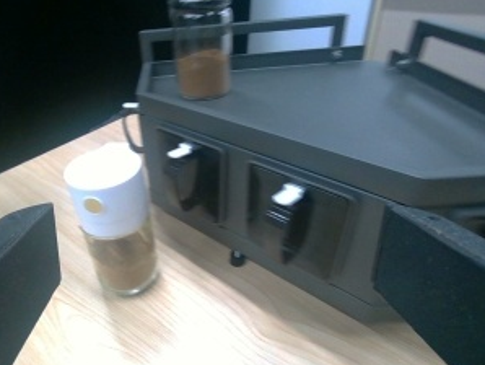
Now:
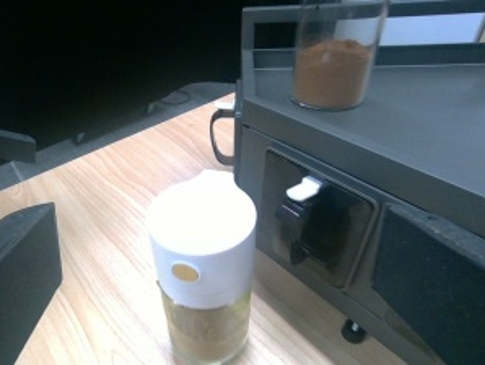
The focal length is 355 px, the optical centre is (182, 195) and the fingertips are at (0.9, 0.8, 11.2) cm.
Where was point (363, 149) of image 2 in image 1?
[218, 117]
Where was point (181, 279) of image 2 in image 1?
[91, 212]
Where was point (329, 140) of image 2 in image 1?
[198, 116]
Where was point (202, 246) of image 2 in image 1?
[106, 183]
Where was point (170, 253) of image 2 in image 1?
[80, 191]
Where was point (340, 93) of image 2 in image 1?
[209, 86]
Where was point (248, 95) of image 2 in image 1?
[141, 91]
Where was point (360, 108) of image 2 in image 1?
[227, 96]
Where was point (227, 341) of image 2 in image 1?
[137, 267]
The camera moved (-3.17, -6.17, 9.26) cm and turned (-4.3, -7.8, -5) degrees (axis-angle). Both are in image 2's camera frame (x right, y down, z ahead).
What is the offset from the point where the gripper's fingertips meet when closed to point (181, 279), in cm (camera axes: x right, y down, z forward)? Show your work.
In image 1: (91, 212)
Lens distortion: small
With the camera's turn undone = (91, 212) rotated by (4.3, 7.8, 5) degrees = (141, 180)
Shift in y = 180 - 279 = -99 px
Pixels from centre = 180 - 195 = -15 px
Depth = (focal length × move down - pixels from centre × move ahead) / shift = (355 × (-6.17) - (-15) × 9.26) / (-99) = (-2190.35 - (-138.9)) / (-99) = -2051.45 / (-99) = 20.7 cm
Right of the camera = (x - centre x) × depth / focal length = (181 - 182) × 20.7 / 355 = -0.1 cm
Down from the camera = (y - centre y) × depth / focal length = (279 - 195) × 20.7 / 355 = 4.9 cm
Offset = (right, down, depth) - fingertips = (-0.1, 4.9, 20.7) - (0.9, 0.8, 11.2) = (-1.0, 4.1, 9.5) cm
Between the fingers? no
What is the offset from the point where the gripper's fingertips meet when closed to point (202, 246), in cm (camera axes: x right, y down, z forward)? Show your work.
In image 1: (106, 183)
Lens distortion: small
With the camera's turn undone = (106, 183) rotated by (4.3, 7.8, 5) degrees = (158, 152)
Shift in y = 152 - 246 = -94 px
Pixels from centre = 152 - 195 = -43 px
Depth = (focal length × move down - pixels from centre × move ahead) / shift = (355 × (-6.17) - (-43) × 9.26) / (-94) = (-2190.35 - (-398.18)) / (-94) = -1792.17 / (-94) = 19.1 cm
Right of the camera = (x - centre x) × depth / focal length = (202 - 182) × 19.1 / 355 = 1.1 cm
Down from the camera = (y - centre y) × depth / focal length = (246 - 195) × 19.1 / 355 = 2.7 cm
Offset = (right, down, depth) - fingertips = (1.1, 2.7, 19.1) - (0.9, 0.8, 11.2) = (0.2, 1.9, 7.9) cm
Between the fingers? no
